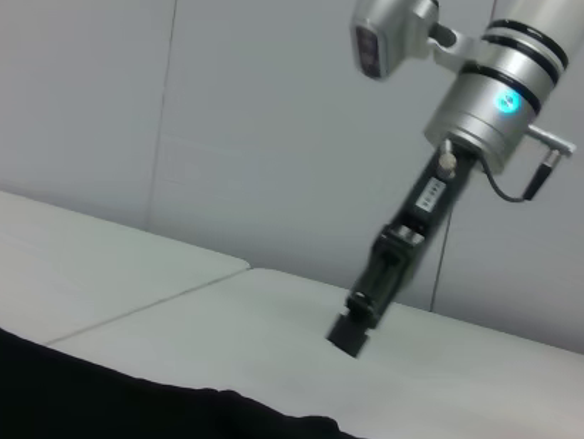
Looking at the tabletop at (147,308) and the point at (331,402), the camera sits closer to the point at (331,402).
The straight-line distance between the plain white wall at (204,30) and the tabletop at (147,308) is 36 centimeters.
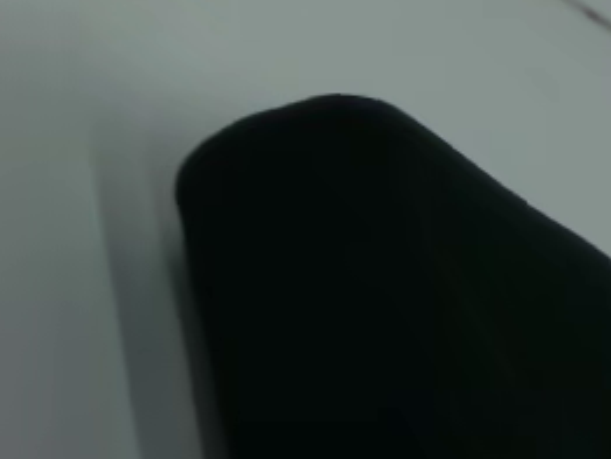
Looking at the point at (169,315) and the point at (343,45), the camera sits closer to the point at (169,315).
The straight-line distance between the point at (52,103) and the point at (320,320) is 6 centimeters.
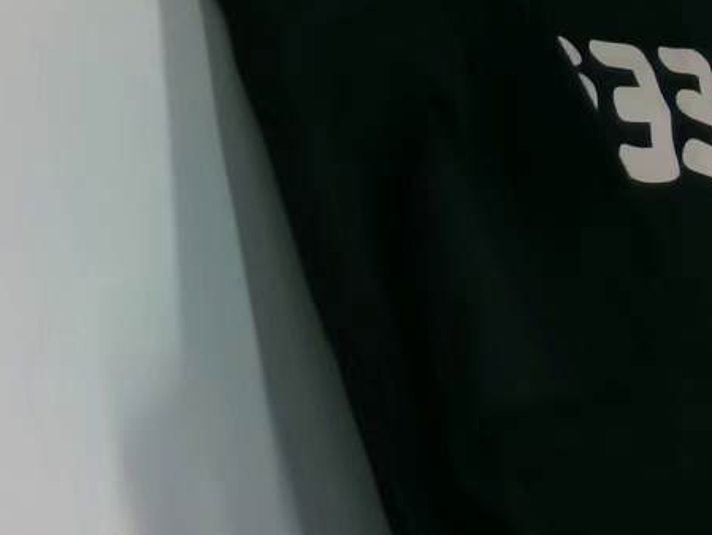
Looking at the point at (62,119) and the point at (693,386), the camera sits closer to the point at (62,119).
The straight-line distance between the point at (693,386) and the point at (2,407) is 21 centimeters.
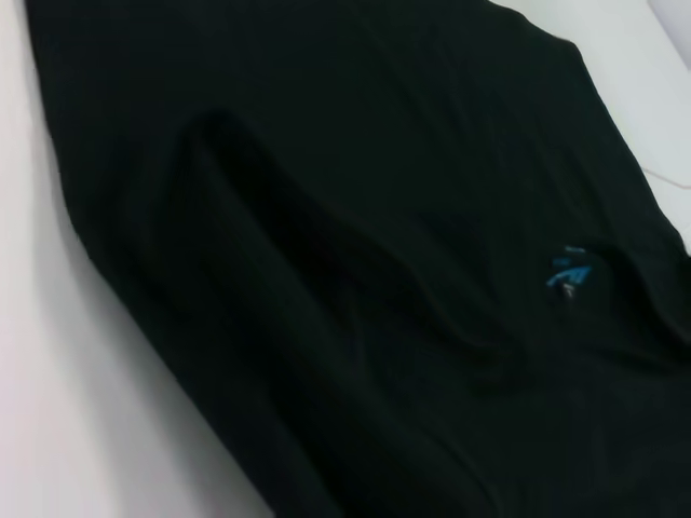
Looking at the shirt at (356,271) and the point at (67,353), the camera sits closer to the point at (67,353).
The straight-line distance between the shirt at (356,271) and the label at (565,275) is 17 centimeters.
